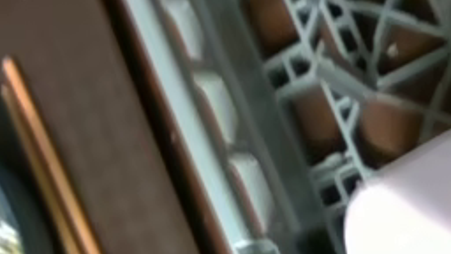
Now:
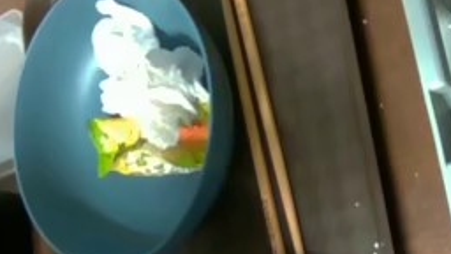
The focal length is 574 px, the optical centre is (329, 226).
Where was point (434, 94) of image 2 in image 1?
[242, 253]
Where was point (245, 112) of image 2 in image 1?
[62, 238]
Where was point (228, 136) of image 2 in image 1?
out of view
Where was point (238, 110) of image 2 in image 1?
[54, 237]
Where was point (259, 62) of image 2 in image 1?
[70, 187]
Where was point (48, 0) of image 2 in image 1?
out of view
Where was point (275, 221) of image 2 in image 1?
out of view
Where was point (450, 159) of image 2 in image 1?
out of view
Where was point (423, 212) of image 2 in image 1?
out of view
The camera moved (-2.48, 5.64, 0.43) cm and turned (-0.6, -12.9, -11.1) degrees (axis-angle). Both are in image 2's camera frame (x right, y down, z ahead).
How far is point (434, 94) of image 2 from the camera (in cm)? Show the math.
In image 1: (242, 253)
Lens distortion: small
With the camera's turn undone = (242, 253) rotated by (0.6, 12.9, 11.1) degrees = (368, 242)
Disparity in y = 242 − 94 = 148 px
Pixels from centre = 242 − 226 = 16 px
Depth = (focal length × move down − pixels from centre × move ahead) / disparity = (574 × 5.64 − 16 × 0.43) / 148 = (3237.36 − 6.88) / 148 = 3230.48 / 148 = 21.8 cm
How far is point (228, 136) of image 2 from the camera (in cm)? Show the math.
In image 1: out of view, so can't triangulate
Depth ≈ 36.0 cm
